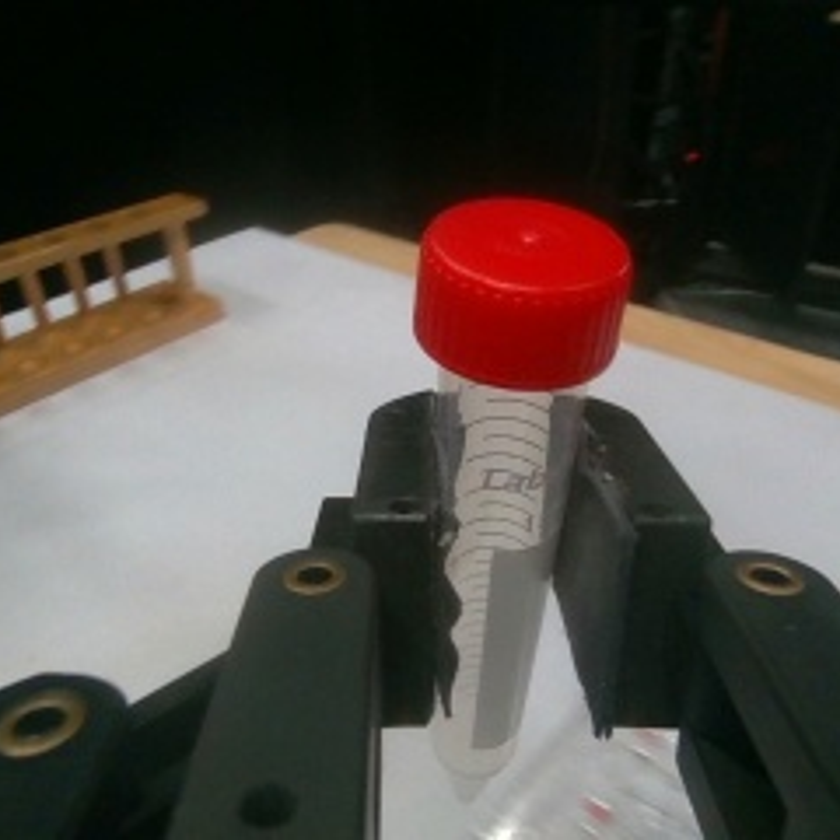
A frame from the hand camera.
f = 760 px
the red cap width (real): 1.9 cm.
